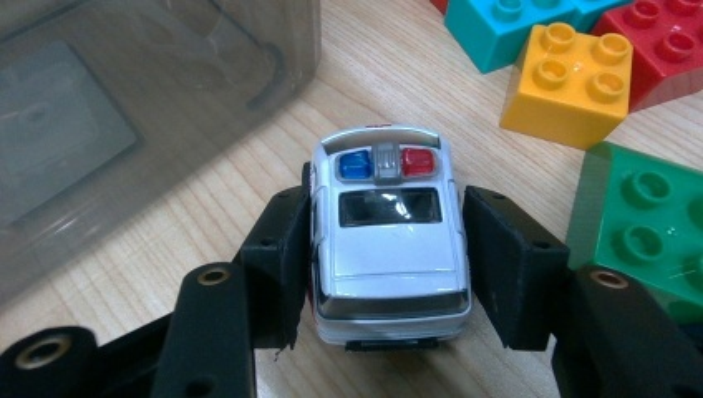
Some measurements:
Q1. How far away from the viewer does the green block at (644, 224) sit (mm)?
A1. Looks like 86 millimeters.

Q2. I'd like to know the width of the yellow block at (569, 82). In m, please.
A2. 0.033 meters wide.

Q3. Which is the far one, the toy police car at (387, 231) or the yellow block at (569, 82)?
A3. I think the yellow block.

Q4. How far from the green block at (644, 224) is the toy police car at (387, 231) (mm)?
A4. My estimate is 64 millimeters.

